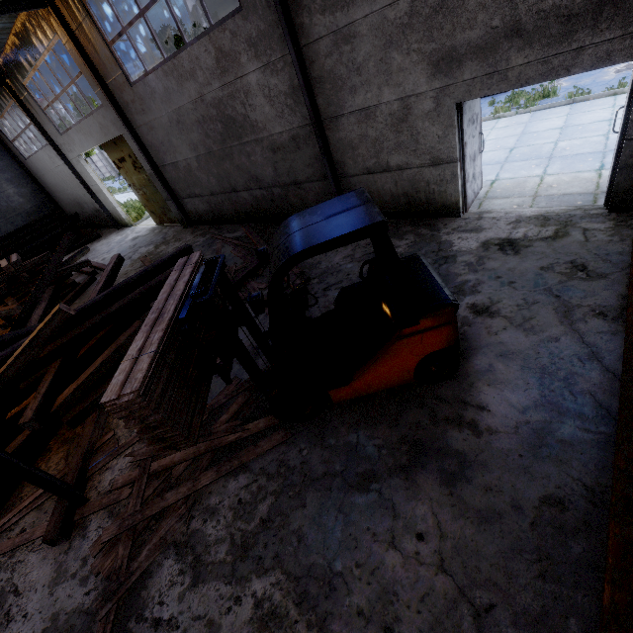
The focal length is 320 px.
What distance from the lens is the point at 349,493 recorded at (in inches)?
138

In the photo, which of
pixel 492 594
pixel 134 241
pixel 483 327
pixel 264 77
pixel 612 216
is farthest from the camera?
pixel 134 241

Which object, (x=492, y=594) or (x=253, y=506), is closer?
(x=492, y=594)

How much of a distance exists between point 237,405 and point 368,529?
256 cm

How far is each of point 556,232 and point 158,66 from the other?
423 inches

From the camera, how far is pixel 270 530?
3490 mm

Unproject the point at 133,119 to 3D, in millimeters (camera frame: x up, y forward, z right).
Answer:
(6858, 11000, -6377)

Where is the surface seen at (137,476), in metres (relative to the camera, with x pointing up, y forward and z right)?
(-2.28, 4.53, -2.55)

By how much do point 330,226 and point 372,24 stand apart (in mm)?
4870

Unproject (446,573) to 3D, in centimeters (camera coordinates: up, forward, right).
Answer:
(-223, 275, 113)

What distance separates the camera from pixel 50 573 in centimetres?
399

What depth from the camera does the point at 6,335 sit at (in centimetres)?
612

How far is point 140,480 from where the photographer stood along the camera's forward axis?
4.46m

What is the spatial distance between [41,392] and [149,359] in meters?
4.07

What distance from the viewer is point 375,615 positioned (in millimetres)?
2703

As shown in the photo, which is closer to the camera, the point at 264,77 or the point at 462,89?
the point at 462,89

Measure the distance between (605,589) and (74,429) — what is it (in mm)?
7595

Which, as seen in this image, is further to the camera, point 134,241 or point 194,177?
point 134,241

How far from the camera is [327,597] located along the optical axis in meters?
2.90

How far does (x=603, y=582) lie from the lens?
2.30 m

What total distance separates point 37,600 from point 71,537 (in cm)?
64

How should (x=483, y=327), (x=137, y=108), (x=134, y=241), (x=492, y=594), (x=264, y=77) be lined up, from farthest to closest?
(x=134, y=241) → (x=137, y=108) → (x=264, y=77) → (x=483, y=327) → (x=492, y=594)

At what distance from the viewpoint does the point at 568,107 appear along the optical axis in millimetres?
9734
